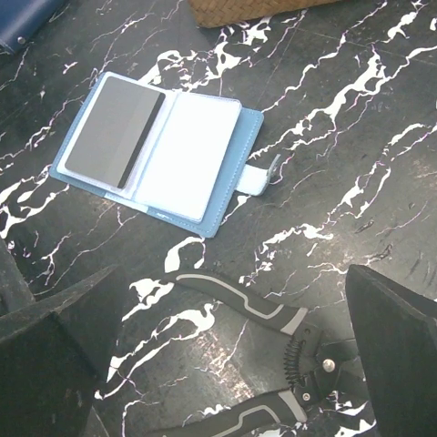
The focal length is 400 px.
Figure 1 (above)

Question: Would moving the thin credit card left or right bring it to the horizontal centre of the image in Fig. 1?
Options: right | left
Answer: right

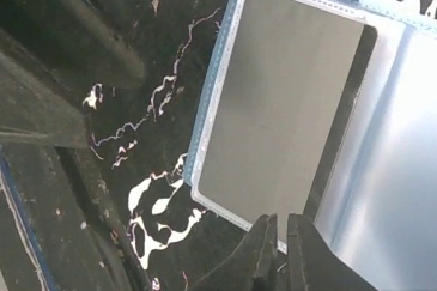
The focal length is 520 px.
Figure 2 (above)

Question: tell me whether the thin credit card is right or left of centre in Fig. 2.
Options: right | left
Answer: right

